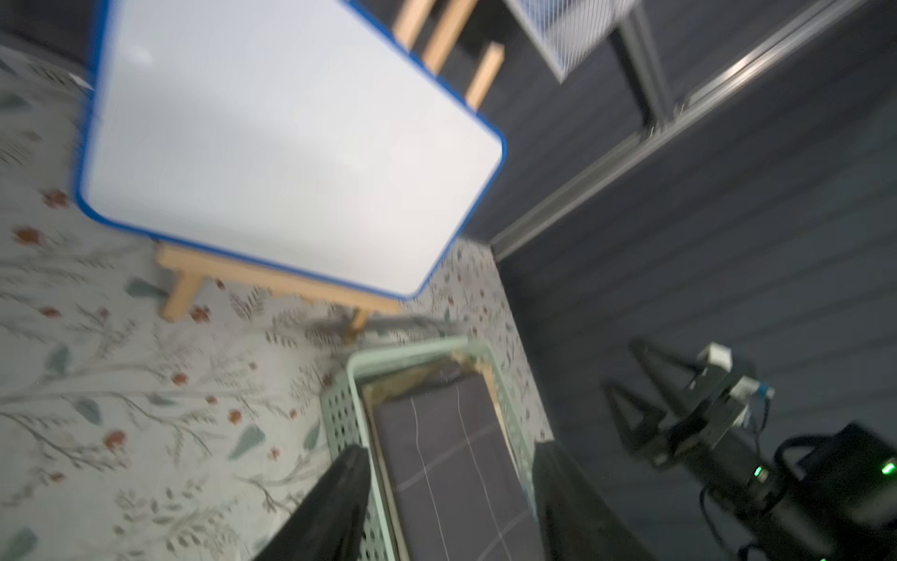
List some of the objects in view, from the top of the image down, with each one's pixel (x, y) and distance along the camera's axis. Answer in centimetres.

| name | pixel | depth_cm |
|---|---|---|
| whiteboard with blue frame | [295, 136] | 24.9 |
| wooden easel | [191, 267] | 25.4 |
| green plastic basket | [344, 416] | 31.5 |

